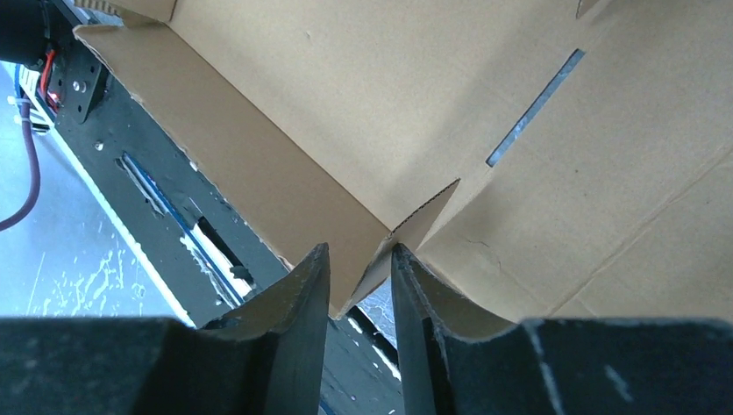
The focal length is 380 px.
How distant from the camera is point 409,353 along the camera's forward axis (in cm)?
8.2

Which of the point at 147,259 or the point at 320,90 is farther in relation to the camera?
the point at 147,259

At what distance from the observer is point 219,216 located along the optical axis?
27.1 centimetres

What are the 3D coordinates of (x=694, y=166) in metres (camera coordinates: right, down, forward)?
(0.125, -0.016, 0.144)

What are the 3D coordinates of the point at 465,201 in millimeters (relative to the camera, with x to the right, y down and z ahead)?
(48, -3, 186)

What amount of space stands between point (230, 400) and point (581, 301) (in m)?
0.164

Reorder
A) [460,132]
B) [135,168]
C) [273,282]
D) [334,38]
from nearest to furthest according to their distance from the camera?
[460,132] → [334,38] → [273,282] → [135,168]

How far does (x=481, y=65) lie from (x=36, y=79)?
1.412ft

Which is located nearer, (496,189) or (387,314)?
(496,189)

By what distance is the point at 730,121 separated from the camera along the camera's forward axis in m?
0.138

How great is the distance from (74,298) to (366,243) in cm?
36.0

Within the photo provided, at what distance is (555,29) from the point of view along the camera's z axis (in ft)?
0.527

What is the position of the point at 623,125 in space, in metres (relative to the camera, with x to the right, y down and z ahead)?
(0.104, -0.033, 0.153)

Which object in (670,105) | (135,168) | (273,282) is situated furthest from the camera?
(135,168)

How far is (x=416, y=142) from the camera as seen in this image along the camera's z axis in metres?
0.195

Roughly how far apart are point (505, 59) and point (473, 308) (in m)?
0.131

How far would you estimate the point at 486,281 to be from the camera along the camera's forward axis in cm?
18.5

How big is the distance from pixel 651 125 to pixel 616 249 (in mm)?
51

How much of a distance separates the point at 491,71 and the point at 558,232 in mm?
79

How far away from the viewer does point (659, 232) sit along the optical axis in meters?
0.151

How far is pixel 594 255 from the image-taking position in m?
0.162

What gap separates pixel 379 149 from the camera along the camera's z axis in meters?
0.206

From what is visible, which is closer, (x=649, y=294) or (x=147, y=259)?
(x=649, y=294)
